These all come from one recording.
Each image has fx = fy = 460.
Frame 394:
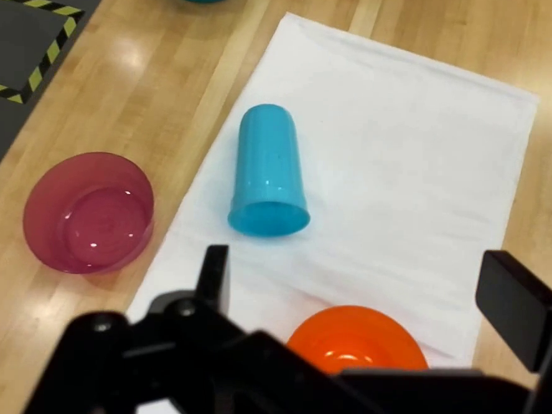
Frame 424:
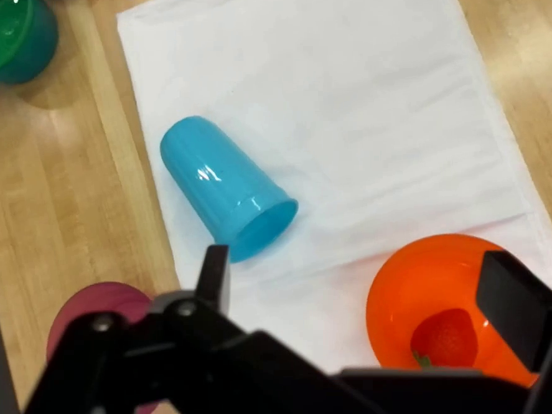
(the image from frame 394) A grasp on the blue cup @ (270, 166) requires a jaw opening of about 0.062 metres.
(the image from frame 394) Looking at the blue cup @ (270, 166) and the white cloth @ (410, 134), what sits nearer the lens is the blue cup.
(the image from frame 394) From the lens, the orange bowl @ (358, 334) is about 0.388 metres away.
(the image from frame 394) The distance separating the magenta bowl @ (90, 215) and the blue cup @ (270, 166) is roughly 0.207 metres.
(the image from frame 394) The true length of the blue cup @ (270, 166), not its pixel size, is 0.133 metres.
